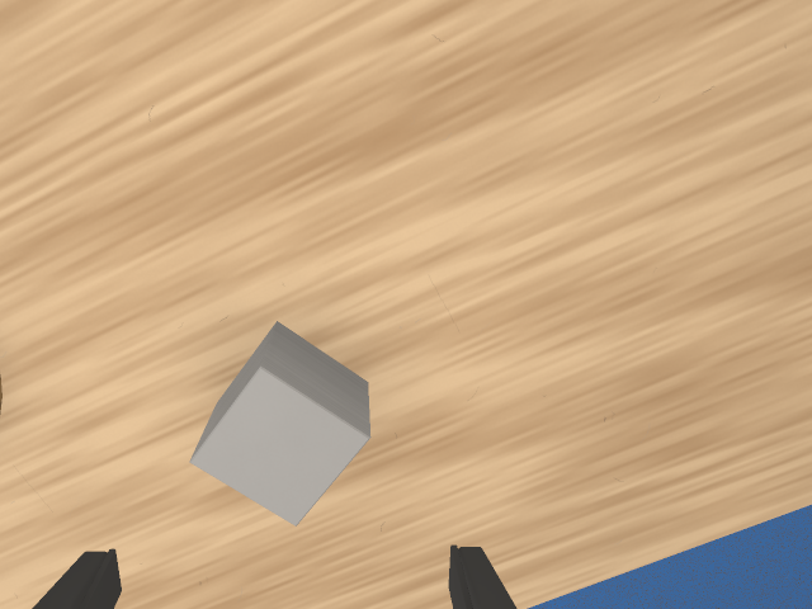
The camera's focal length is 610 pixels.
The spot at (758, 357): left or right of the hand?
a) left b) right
b)
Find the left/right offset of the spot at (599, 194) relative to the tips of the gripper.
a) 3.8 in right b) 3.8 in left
a)
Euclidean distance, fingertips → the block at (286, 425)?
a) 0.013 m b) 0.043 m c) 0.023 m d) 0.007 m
b)
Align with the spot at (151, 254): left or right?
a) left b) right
a)
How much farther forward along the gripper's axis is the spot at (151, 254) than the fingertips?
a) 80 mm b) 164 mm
a)
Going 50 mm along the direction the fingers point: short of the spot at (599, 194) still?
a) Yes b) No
a)
